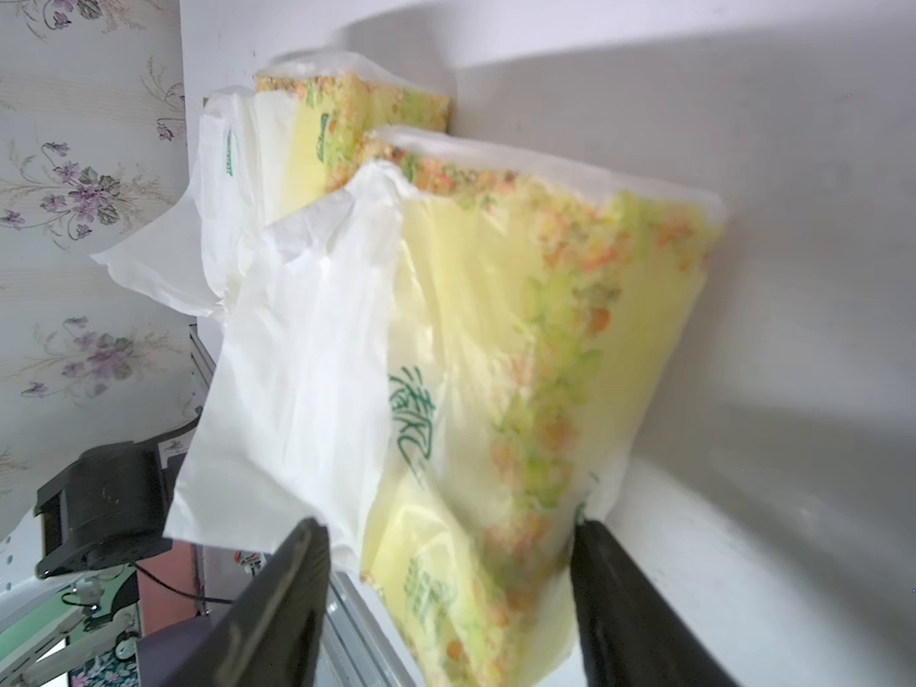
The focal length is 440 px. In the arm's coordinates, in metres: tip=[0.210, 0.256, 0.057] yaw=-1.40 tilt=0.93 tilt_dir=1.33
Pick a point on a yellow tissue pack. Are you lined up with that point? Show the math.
Yellow tissue pack: pixel (343, 104)
Going straight down, the gripper lands at: (590, 461)
Gap right in the picture ≈ -0.064 m
Gap up in the picture ≈ 0.098 m
Picture right, in the arm's axes = (cos(yaw), sin(yaw)) = (cos(-1.40), sin(-1.40)) = (0.170, -0.985)
Picture up, in the arm's axes = (-sin(yaw), cos(yaw)) = (0.985, 0.170)
Move = gap right × picture right + gap up × picture up = -0.064 × (0.170, -0.985) + 0.098 × (0.985, 0.170) = (0.086, 0.080) m
New position = tip + move = (0.210, 0.256) + (0.086, 0.080) = (0.296, 0.336) m
Distance to move = √(0.086² + 0.080²) = 0.117 m
Lined up (within 0.02 m)? 0.117 ≥ 0.02, so no
